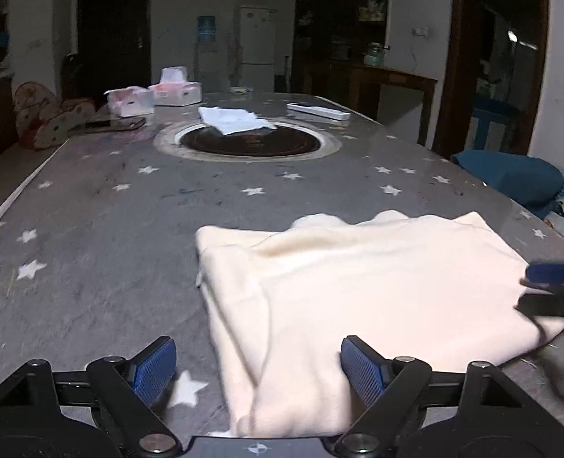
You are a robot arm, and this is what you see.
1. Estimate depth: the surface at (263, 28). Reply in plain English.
It's 4062 mm away.
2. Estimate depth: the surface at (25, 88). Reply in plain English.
It's 2955 mm away.
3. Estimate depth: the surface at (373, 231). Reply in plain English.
It's 268 mm away.
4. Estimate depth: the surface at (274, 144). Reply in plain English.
It's 562 mm away.
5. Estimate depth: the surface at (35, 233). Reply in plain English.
It's 270 mm away.
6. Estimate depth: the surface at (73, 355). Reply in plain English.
It's 161 mm away.
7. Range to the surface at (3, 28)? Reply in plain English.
Close to 2457 mm.
